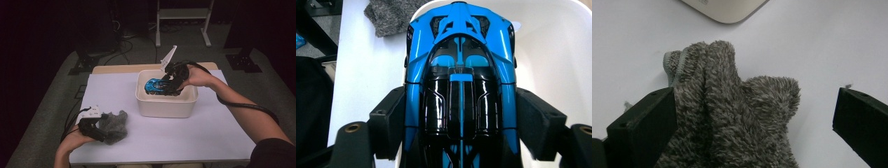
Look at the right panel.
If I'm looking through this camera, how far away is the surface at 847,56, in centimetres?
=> 23.5 cm
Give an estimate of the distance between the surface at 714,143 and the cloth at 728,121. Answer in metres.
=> 0.016 m
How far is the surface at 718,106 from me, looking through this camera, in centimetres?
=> 10.8 cm
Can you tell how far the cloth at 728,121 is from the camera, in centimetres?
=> 10.3 cm
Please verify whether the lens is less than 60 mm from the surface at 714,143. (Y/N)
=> N
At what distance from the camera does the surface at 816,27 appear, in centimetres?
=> 25.6 cm
